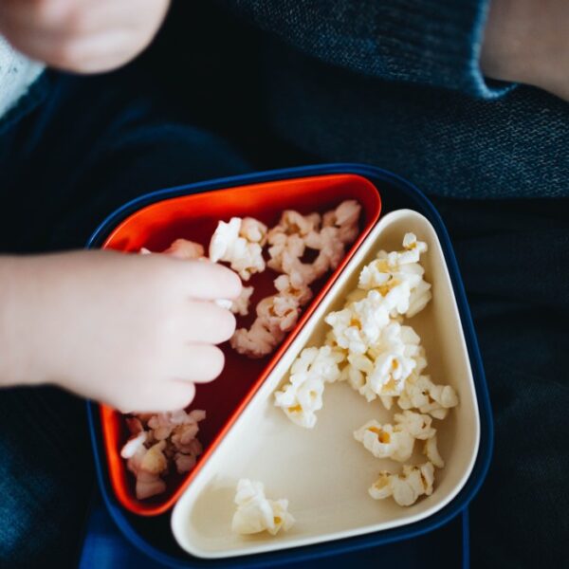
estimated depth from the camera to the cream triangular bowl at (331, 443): 37 cm.
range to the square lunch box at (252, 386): 36 cm.
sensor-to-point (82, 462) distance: 40 cm.
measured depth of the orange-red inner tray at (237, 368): 38 cm.
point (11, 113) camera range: 42 cm.
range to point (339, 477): 37 cm.
